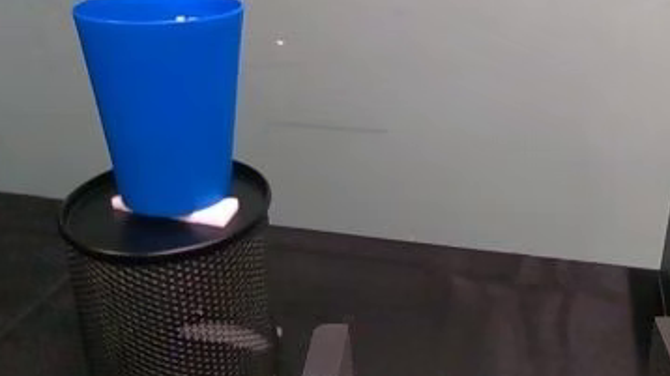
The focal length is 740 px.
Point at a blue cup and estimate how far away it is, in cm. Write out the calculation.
Location: (163, 96)
Endpoints: (96, 104), (236, 110)
Size in pixels = √((236 - 96)² + (110 - 104)²) = 140 px
True size ≈ 5.1 cm
Distance from the camera = focal length · true size / size in pixels = 740 · 5.1 / 140 = 27.0 cm
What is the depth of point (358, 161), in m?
0.796
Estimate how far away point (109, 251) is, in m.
0.267
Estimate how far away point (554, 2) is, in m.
0.713
